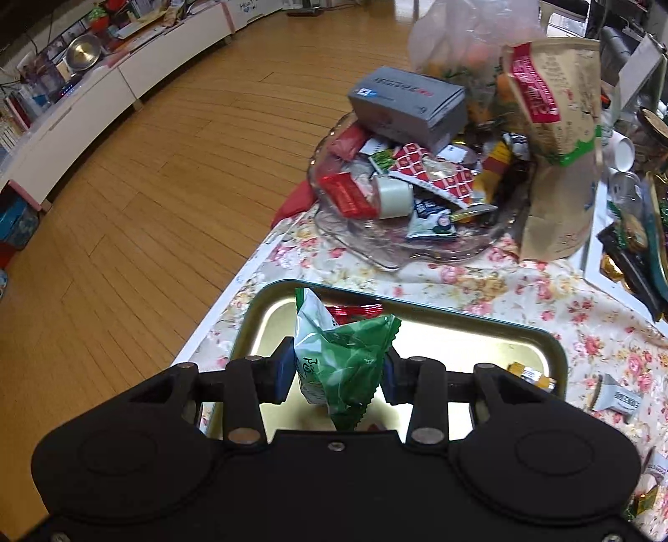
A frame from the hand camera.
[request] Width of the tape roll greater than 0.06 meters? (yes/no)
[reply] No
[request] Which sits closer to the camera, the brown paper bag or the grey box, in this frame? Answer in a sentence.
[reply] The brown paper bag is nearer.
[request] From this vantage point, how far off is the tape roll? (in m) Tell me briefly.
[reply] Approximately 0.289 meters.
